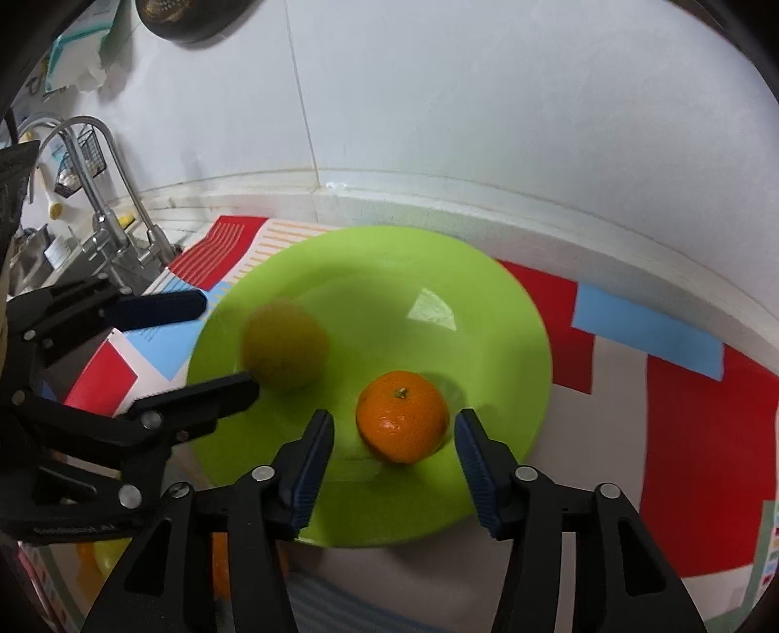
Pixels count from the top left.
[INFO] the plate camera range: 0.20 metres
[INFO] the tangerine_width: 0.04 metres
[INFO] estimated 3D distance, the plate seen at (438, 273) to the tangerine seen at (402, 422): 0.12 metres
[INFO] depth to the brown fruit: 0.14 metres
